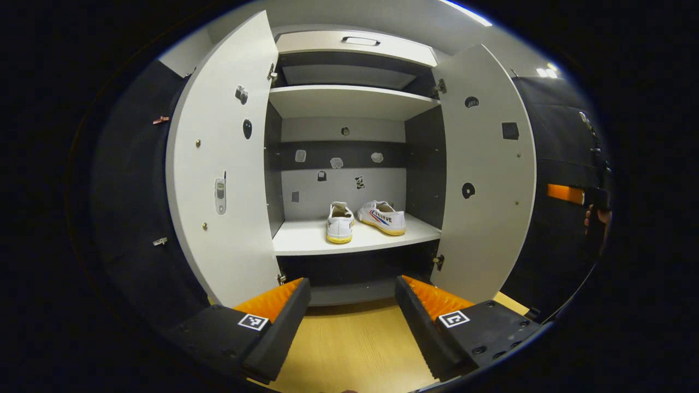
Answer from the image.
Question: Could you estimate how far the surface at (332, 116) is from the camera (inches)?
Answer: 23.0 inches

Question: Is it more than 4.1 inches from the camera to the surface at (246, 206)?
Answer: yes

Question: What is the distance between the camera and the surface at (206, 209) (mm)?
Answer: 138 millimeters

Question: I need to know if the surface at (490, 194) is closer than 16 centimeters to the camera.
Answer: no

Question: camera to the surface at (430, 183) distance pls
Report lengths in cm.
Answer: 50.8 centimeters

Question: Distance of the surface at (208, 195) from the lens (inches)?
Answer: 5.7 inches

